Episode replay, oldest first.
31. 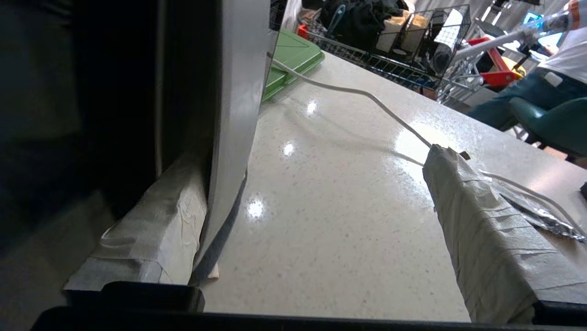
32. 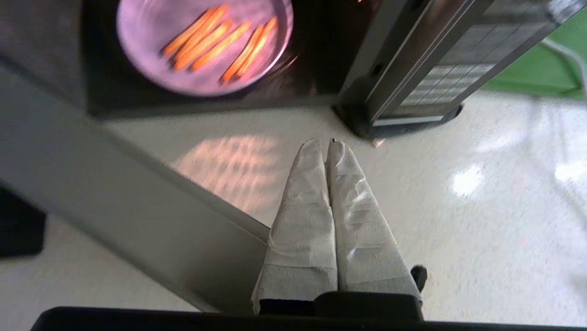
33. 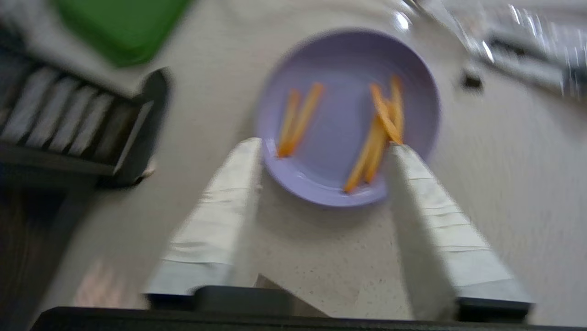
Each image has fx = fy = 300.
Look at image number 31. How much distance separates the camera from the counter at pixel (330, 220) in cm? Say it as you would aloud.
Thirty-three centimetres

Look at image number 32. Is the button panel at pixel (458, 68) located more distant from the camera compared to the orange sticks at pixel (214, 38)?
No

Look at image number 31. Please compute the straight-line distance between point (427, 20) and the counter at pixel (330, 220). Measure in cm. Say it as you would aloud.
Ninety-four centimetres

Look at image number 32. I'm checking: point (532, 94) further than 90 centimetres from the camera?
No

